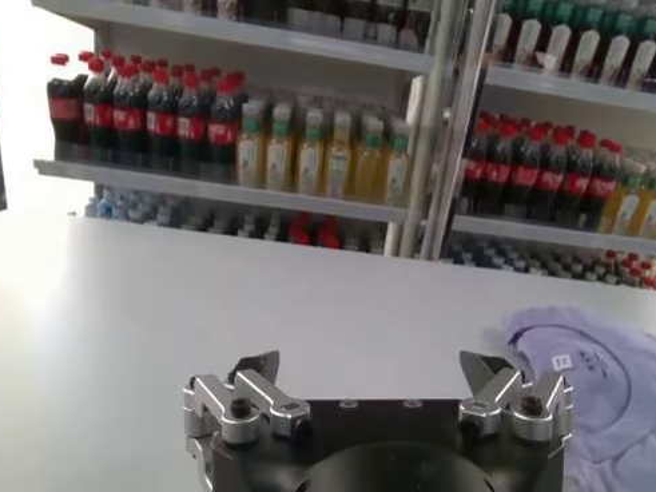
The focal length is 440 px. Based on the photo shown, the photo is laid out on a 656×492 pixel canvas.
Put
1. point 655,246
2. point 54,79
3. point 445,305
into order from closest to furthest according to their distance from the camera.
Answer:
point 445,305 → point 54,79 → point 655,246

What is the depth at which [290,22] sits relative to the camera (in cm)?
99.3

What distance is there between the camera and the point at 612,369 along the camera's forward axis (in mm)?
337

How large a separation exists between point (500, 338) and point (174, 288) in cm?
32.2

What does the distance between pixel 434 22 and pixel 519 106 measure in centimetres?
49.5

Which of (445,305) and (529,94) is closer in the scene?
(445,305)

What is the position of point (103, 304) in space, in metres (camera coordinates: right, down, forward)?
(-0.195, 0.051, 0.388)

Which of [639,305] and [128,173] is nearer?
[639,305]

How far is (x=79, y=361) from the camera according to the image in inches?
12.43

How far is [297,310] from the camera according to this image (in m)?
0.42

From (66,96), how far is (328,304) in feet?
3.00

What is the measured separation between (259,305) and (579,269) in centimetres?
119.0

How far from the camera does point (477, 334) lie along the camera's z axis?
42.5cm

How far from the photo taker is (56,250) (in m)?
0.47

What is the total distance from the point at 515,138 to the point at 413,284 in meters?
0.76

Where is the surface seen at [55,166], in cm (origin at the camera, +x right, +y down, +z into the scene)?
(-63.9, -18.6, 105.6)

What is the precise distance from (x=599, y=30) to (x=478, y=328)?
0.97 m

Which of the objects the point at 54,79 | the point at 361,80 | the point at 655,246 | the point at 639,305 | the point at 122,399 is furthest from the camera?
the point at 361,80

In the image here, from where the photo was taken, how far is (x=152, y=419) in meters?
0.28

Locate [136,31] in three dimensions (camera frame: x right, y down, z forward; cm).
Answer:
(-55.0, -61.7, 129.4)

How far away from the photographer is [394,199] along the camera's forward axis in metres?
1.10

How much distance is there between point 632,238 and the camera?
1.12m

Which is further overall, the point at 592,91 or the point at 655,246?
the point at 655,246
